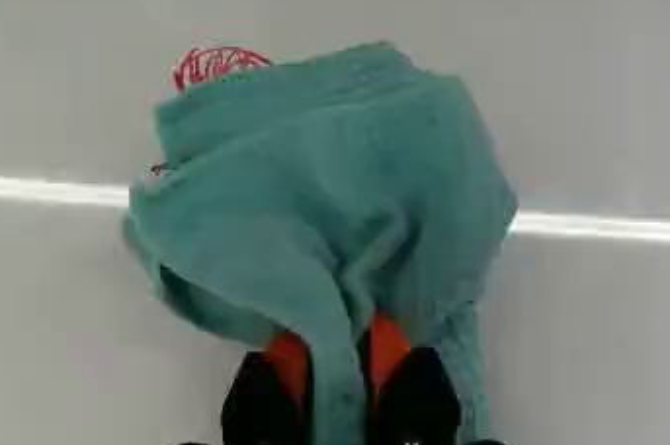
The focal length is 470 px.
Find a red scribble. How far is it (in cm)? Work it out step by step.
Location: (209, 57)
Edges: (174, 73), (251, 51)
Size in pixels = √((251 - 174)² + (73 - 51)²) = 80 px
Real size ≈ 4.4 cm
Distance = focal length × real size / size in pixels = 470 × 4.4 / 80 = 25.9 cm
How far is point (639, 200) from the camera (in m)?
0.233
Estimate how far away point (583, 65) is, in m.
0.254
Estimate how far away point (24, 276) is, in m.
0.223
